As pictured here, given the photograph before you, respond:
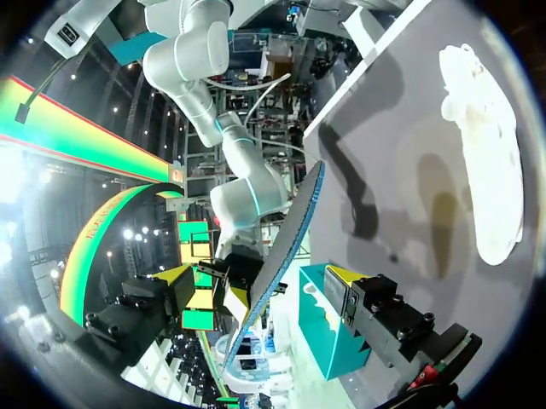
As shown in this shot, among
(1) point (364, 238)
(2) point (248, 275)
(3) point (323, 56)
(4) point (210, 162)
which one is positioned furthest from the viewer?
(4) point (210, 162)

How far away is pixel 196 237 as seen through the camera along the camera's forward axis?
112.02 inches

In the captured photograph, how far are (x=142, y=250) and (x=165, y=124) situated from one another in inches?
171.10

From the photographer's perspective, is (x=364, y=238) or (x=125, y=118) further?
(x=125, y=118)

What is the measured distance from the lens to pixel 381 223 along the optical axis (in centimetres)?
38.7

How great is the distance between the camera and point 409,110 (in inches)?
9.66

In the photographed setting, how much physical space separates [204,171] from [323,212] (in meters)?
1.947

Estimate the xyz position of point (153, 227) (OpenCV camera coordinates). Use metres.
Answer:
(-3.795, 0.799, 5.163)

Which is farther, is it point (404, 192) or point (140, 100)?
point (140, 100)

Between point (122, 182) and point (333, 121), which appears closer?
point (333, 121)

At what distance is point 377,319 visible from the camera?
47 mm

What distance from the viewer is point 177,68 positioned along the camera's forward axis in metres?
0.250

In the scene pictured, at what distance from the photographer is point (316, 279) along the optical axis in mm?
555

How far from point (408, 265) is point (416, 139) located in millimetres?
263

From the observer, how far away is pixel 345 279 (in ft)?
0.262

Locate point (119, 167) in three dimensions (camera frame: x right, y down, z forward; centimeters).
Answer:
(-358.2, -89.2, 323.7)

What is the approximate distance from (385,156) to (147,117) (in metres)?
6.145

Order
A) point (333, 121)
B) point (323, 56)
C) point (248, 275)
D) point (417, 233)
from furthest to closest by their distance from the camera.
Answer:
point (323, 56), point (333, 121), point (417, 233), point (248, 275)

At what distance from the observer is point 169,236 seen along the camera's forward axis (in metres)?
5.926

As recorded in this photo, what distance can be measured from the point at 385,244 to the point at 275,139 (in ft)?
7.852

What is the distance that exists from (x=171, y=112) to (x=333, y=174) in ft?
22.976

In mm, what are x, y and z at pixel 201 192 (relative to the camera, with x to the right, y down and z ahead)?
(-877, -160, 2304)

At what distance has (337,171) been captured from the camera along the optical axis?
0.615 meters
